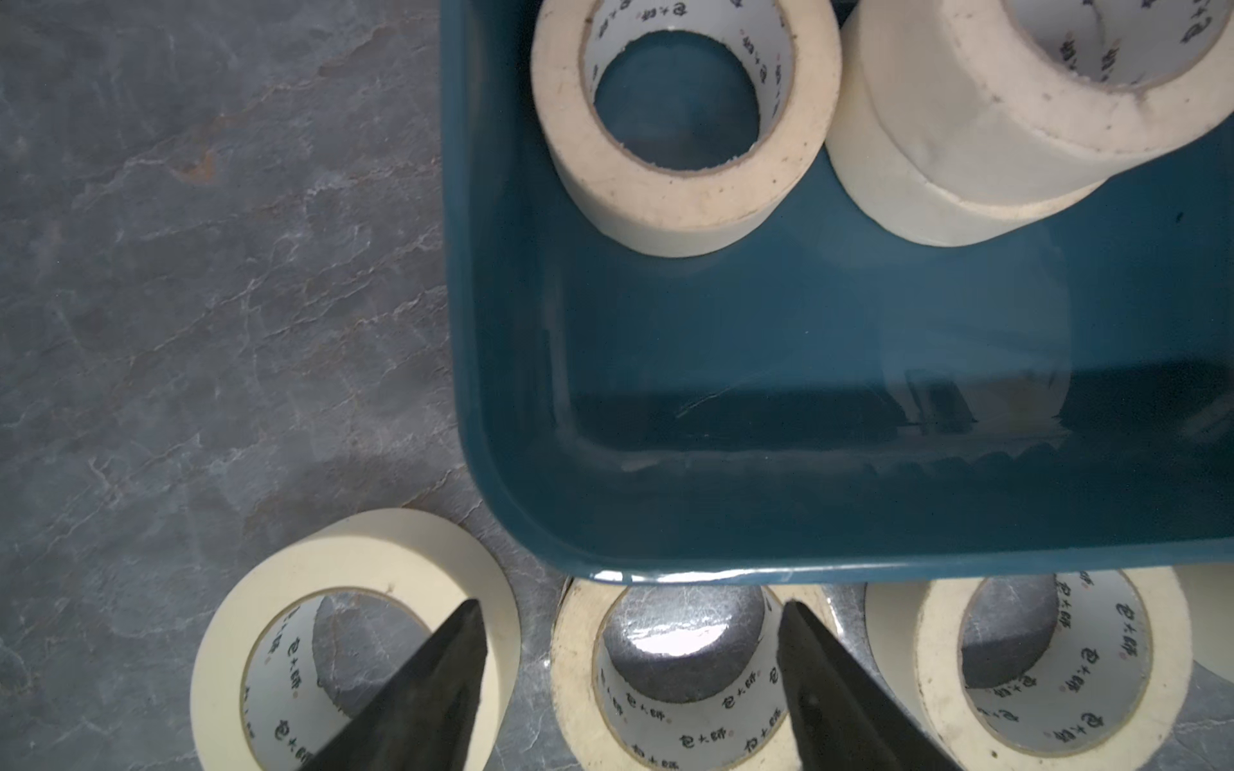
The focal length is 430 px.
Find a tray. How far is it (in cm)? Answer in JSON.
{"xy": [824, 403], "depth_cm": 20.0}
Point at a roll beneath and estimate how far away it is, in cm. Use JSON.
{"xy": [1086, 713], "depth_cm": 18.0}
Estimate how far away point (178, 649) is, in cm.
19.6
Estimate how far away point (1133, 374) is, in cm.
20.2
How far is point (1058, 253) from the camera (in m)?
0.202
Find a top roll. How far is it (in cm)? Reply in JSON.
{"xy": [666, 212], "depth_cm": 15.8}
